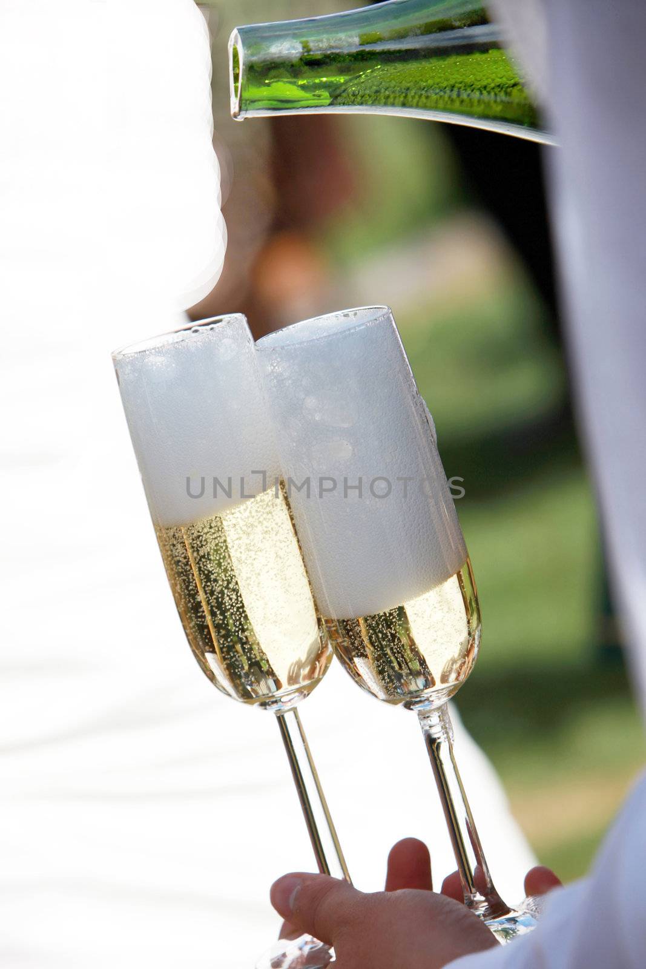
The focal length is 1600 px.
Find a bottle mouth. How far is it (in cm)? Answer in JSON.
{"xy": [235, 74], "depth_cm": 51.7}
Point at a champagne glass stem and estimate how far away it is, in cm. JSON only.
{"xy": [460, 816], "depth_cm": 51.8}
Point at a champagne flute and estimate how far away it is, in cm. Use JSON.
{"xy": [382, 544], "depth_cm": 51.2}
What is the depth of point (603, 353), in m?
0.391
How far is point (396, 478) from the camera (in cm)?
51.1
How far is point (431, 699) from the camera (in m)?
0.526
